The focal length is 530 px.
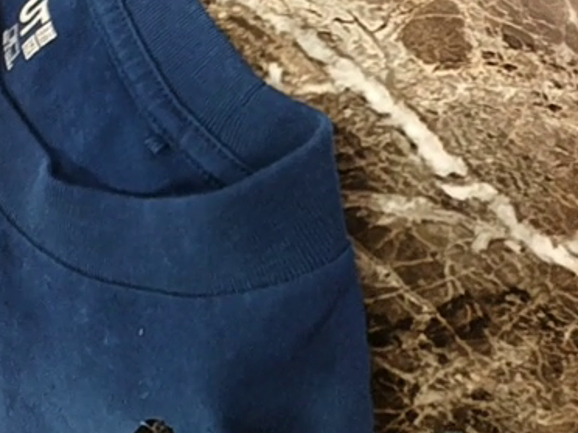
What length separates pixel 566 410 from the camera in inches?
4.18

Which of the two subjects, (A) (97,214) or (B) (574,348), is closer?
(B) (574,348)

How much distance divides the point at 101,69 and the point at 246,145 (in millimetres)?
46

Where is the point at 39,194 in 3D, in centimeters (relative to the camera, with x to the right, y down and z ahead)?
(-6.6, -0.5, 13.1)

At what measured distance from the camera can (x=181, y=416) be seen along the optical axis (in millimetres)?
119

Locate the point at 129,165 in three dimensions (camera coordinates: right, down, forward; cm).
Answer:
(-3.9, -1.2, 12.6)

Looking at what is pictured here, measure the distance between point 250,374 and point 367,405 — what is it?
2.6cm

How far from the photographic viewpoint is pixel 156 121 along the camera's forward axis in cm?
12.4

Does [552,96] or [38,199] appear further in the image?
[38,199]

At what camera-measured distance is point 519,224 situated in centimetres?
10.9

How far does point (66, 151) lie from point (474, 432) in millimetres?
122

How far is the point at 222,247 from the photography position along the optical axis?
0.116 m

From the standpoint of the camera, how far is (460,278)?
112mm

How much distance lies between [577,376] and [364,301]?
0.174 ft

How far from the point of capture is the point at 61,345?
12.9cm

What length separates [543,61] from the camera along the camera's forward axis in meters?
0.107

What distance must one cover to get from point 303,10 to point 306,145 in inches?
1.35

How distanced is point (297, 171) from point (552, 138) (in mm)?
57

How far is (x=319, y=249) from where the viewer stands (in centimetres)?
11.2

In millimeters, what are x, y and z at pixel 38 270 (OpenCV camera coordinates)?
(-67, 15, 131)

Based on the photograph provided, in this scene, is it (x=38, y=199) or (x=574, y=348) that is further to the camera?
(x=38, y=199)
